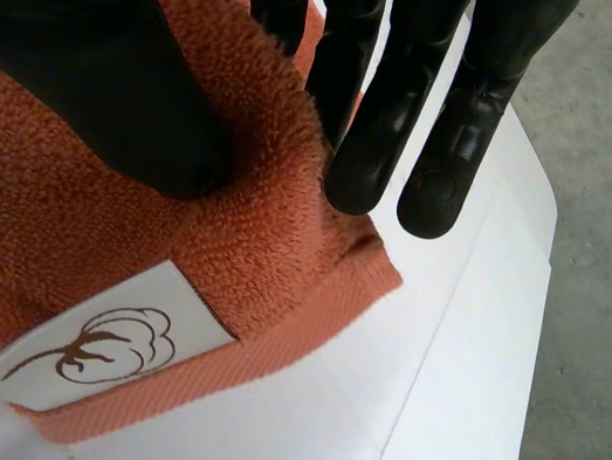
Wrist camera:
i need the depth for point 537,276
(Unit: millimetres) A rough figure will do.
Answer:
490
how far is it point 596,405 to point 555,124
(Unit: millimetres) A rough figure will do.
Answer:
509
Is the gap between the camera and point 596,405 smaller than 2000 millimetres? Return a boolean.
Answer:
true
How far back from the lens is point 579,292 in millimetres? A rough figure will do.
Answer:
723
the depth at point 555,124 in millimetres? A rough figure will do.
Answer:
625
